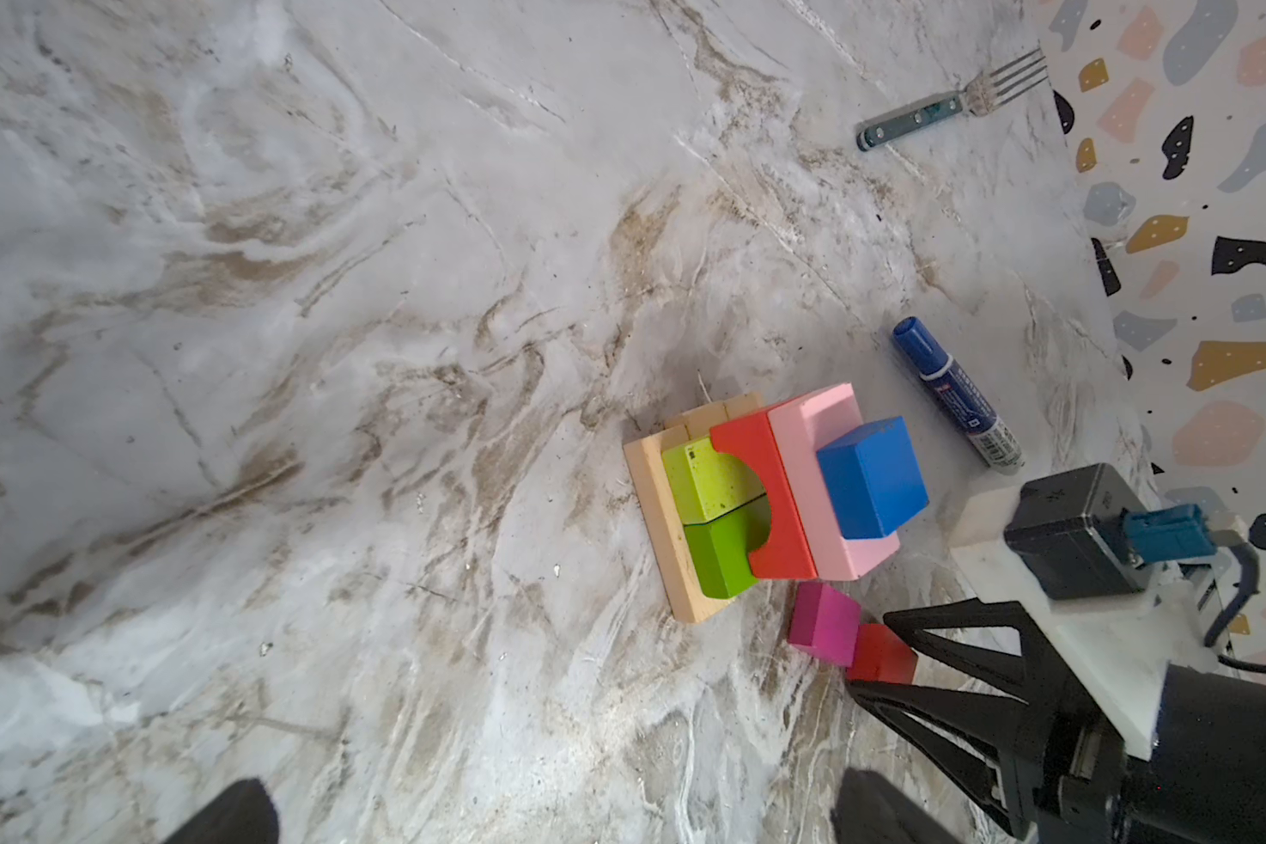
The blue cube at (x=869, y=462) is approximately 3.2 cm in width.
From the viewpoint of this photo, the fork at (x=1001, y=86) is 43.0 cm away.
The actual distance between the magenta cube at (x=823, y=613) and the blue-capped marker at (x=943, y=376) is close to 17.1 cm.
The estimated depth of the magenta cube at (x=823, y=613) from the camera is 27.8 cm.
